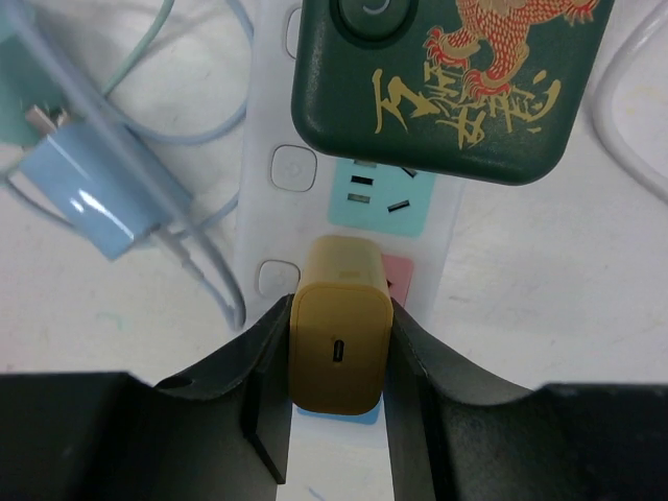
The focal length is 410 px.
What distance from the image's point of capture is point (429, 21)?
0.082m

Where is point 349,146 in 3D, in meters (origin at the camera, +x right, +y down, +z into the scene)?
(0.001, -0.024, 0.091)

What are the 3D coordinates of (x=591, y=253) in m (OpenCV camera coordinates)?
(0.110, -0.002, 0.180)

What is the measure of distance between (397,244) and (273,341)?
0.201 feet

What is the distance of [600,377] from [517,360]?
0.143 feet

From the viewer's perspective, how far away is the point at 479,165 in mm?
91

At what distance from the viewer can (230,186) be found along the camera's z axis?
0.174 m

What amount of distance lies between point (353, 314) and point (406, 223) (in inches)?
1.81

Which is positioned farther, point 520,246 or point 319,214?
point 520,246

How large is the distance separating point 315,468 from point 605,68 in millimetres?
230

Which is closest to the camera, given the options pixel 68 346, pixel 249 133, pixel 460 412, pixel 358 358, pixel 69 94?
pixel 460 412

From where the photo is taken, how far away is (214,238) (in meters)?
0.182

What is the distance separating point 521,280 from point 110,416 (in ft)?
0.588

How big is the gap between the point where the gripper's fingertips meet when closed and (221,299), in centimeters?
7.0

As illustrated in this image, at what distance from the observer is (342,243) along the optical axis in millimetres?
138

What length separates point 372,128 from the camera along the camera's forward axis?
8.8 centimetres

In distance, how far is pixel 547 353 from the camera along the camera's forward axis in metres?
0.197

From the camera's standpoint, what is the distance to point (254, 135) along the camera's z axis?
5.51 inches

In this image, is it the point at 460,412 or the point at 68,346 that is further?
the point at 68,346

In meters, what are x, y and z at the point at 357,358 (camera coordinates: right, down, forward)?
(0.004, 0.027, 0.110)

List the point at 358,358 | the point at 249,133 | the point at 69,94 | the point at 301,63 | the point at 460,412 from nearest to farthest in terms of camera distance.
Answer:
1. the point at 460,412
2. the point at 301,63
3. the point at 358,358
4. the point at 249,133
5. the point at 69,94

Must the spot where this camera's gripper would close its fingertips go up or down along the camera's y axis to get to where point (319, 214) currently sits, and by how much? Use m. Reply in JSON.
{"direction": "up", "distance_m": 0.033}

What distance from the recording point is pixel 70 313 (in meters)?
0.196

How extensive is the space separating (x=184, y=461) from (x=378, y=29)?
83mm

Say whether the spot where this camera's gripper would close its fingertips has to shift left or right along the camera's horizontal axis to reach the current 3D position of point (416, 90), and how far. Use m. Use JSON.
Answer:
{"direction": "right", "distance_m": 0.017}

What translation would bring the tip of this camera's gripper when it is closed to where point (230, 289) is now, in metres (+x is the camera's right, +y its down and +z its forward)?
(-0.050, -0.003, 0.038)
